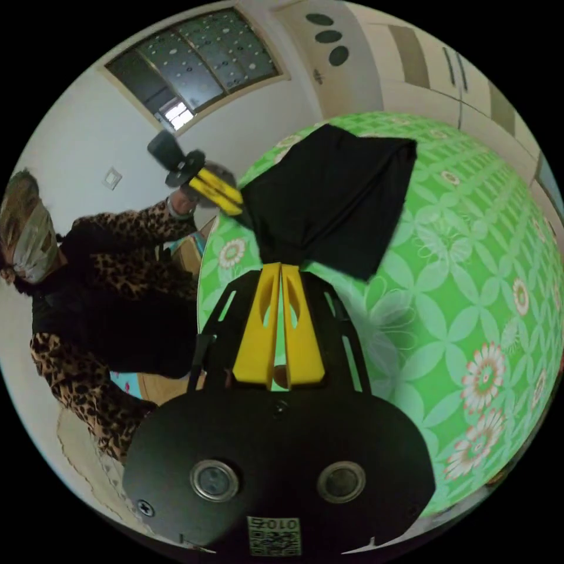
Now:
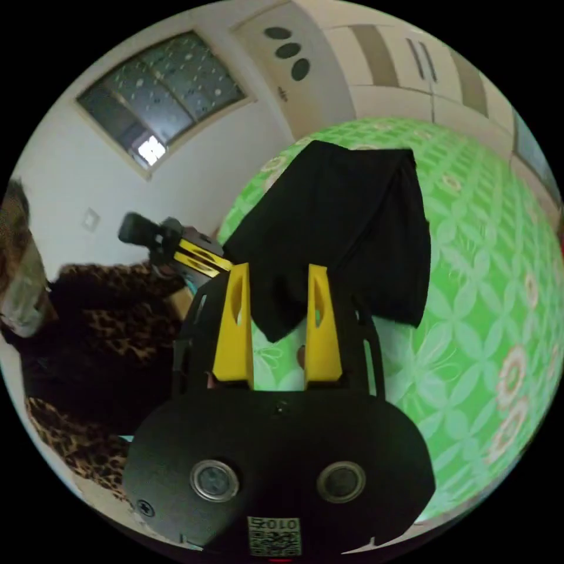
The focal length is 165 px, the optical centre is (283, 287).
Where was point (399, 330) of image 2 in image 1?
[354, 286]
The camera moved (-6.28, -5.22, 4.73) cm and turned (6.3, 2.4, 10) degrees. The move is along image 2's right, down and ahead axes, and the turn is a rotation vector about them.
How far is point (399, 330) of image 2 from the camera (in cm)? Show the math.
Same point in image 1: (354, 286)
Lens distortion: too large to triangulate
Depth by eye ~ 18.9 cm
